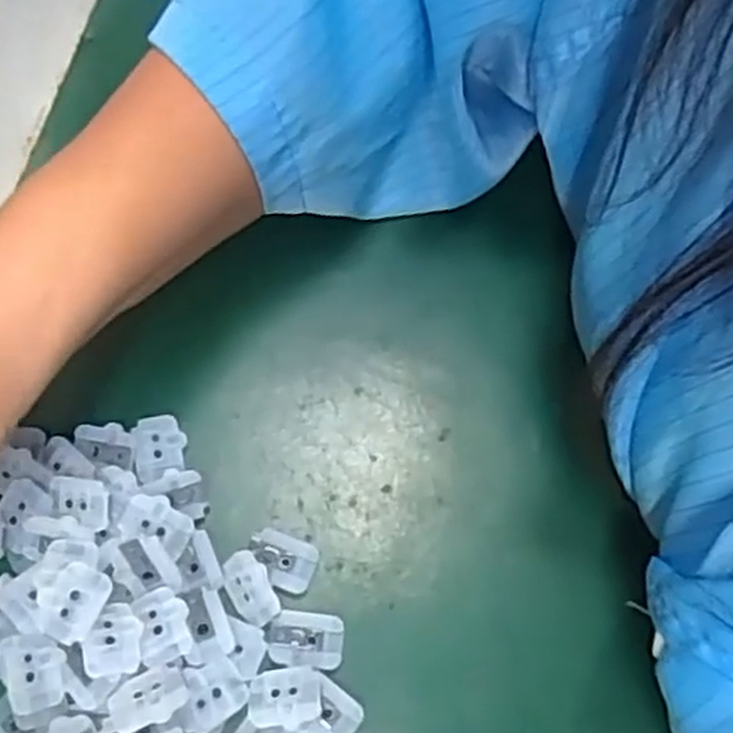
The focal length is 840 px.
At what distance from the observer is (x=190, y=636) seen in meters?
0.231

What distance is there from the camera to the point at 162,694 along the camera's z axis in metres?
0.215

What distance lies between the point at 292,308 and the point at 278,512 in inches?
2.92

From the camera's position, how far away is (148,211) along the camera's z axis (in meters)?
0.216

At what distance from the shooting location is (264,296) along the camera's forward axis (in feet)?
0.970

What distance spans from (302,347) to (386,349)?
0.093ft

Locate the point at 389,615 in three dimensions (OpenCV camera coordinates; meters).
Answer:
(0.006, 0.075, 0.251)

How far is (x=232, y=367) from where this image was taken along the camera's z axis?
0.281m

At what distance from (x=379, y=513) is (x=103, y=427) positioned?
92 mm

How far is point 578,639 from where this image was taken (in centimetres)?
25.3

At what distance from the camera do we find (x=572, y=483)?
273mm

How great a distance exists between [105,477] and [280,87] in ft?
0.414

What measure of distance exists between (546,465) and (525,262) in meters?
0.074

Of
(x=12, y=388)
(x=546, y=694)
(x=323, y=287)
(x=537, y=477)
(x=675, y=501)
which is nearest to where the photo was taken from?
(x=12, y=388)

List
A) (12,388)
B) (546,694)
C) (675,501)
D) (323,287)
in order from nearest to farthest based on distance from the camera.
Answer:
(12,388) → (675,501) → (546,694) → (323,287)

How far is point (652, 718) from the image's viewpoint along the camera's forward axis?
245mm

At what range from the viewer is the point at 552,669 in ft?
0.817

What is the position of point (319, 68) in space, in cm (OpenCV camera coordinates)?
(-1.4, -8.4, 23.9)

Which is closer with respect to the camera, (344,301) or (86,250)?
(86,250)

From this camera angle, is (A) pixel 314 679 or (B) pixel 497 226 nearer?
(A) pixel 314 679

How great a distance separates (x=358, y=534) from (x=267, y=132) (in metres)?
0.123

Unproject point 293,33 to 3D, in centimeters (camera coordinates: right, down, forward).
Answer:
(-2.0, -9.0, 23.1)

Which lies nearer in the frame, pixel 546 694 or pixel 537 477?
pixel 546 694
